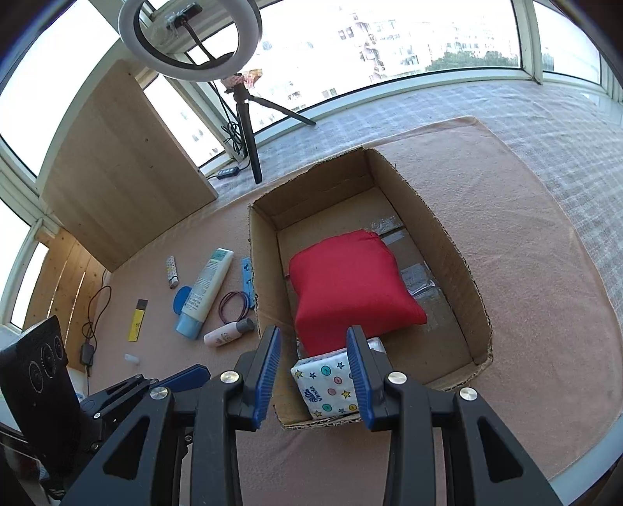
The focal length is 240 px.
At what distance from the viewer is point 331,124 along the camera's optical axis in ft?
1.456

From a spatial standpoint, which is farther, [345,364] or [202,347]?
[202,347]

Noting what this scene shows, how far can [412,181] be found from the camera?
285mm

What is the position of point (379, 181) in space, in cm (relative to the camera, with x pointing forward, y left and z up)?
(27.7, -8.3, 11.0)

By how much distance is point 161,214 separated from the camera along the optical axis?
49.0 centimetres

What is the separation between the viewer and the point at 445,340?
0.183m

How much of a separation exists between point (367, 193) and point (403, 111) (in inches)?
10.09

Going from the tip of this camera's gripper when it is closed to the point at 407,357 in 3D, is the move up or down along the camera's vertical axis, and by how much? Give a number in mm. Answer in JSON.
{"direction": "down", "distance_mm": 41}

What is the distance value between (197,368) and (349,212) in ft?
0.796

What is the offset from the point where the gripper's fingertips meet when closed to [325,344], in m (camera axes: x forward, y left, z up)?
(0.063, -0.009, -0.024)

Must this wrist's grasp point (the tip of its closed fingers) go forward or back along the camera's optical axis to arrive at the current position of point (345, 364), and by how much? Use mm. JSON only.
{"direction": "forward", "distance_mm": 42}

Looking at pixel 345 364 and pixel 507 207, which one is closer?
pixel 345 364

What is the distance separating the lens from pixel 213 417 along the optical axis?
0.057 meters

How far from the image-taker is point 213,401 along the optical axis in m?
0.064

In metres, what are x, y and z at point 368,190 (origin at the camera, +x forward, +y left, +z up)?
(0.299, -0.074, 0.106)

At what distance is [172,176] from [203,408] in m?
0.509

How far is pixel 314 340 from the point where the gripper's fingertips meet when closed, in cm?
6.7

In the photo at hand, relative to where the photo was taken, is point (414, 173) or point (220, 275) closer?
point (414, 173)

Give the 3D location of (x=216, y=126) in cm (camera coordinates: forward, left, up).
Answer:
(42.7, 21.0, 31.5)

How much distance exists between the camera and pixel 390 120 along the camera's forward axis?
37.6 centimetres

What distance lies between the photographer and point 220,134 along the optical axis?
44.3cm

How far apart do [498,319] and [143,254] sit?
2.431 ft

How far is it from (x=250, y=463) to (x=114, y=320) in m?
0.544

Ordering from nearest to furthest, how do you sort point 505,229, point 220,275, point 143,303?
1. point 505,229
2. point 220,275
3. point 143,303

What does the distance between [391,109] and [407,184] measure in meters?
0.322

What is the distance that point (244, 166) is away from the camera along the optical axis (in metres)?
0.492

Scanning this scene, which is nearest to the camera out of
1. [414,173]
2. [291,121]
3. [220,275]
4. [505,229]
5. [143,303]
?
[505,229]
